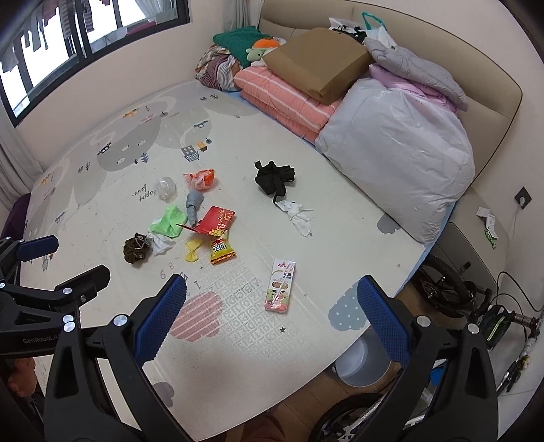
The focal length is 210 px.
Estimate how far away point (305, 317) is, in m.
0.444
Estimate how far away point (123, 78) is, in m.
0.927
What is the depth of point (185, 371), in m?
0.362
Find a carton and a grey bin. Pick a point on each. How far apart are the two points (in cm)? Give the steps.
Carton: at (281, 286), depth ~ 44.7 cm
Grey bin: at (362, 360), depth ~ 71.8 cm
Gap in the image plane ~ 62.5 cm
Depth gap = 71.8 - 44.7 = 27.1 cm
Distance = sqrt(gap in the image plane**2 + depth gap**2) = sqrt(62.5**2 + 27.1**2) = 68.1 cm
